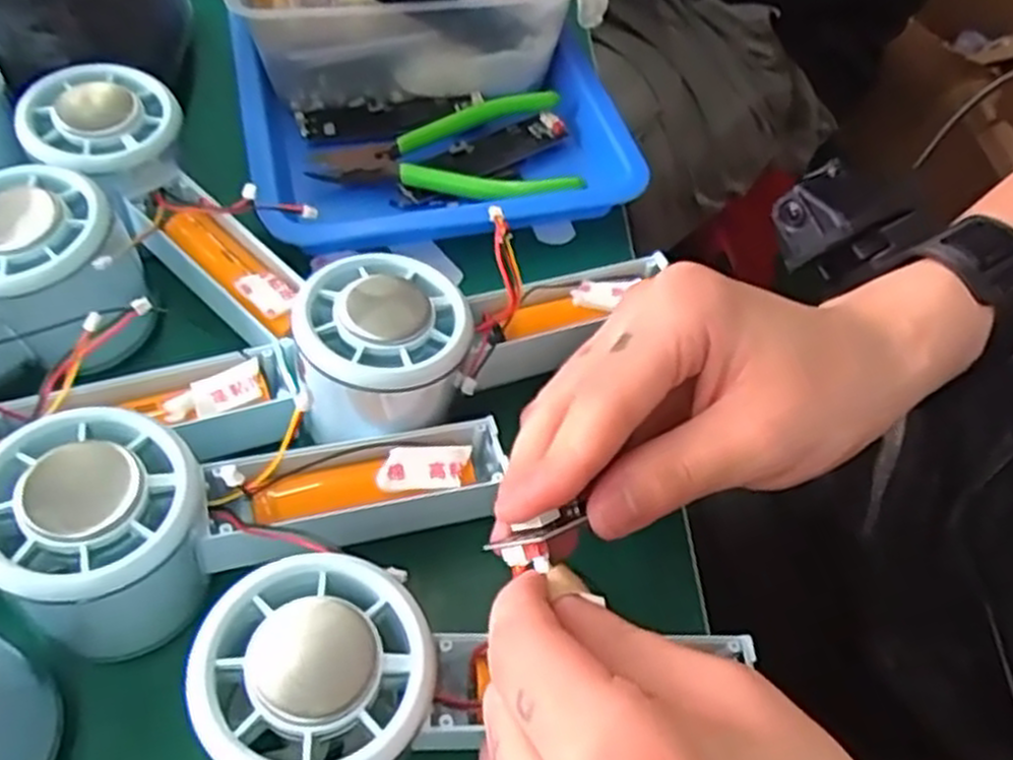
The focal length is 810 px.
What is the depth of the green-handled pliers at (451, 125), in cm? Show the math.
Edge pixels: (309, 159), (584, 185)
Real size across the line of sight ≈ 12.9 cm
Apparent size = √((584 − 309)² + (185 − 159)²) = 276 px
Depth = focal length × real size ÷ apparent size = 810 × 12.9 ÷ 276 = 37.9 cm
